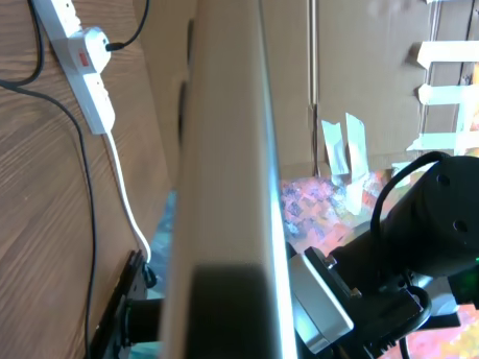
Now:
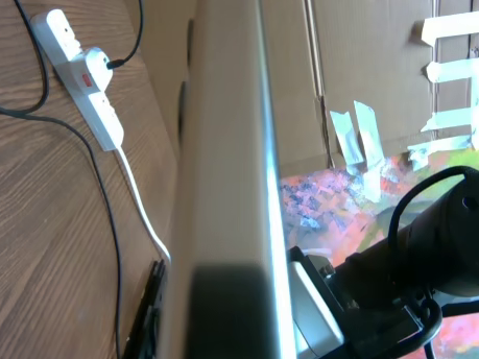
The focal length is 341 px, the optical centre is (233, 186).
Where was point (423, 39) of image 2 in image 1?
[418, 61]
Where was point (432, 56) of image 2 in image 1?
[425, 79]
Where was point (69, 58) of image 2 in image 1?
[67, 35]
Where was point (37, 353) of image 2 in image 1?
[3, 334]
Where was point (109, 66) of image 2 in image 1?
[107, 48]
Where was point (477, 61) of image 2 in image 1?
[467, 88]
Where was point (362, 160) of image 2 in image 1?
[347, 171]
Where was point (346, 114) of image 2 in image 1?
[337, 125]
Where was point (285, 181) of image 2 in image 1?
hidden
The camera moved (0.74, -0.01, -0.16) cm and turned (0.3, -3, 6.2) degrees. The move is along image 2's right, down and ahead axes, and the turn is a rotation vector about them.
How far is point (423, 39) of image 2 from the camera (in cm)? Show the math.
In image 1: (418, 61)
Lens distortion: small
Corrected for the turn = (418, 61) rotated by (-0.3, 3, -6.2) degrees = (426, 39)
Parallax in x = 426 - 423 = 3 px, too small to triangulate
Estimated depth: about 87.6 cm
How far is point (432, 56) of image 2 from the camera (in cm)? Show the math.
In image 1: (425, 79)
Lens distortion: small
Corrected for the turn = (425, 79) rotated by (-0.3, 3, -6.2) degrees = (436, 56)
Parallax in x = 436 - 432 = 4 px, too small to triangulate
Estimated depth: about 89.6 cm
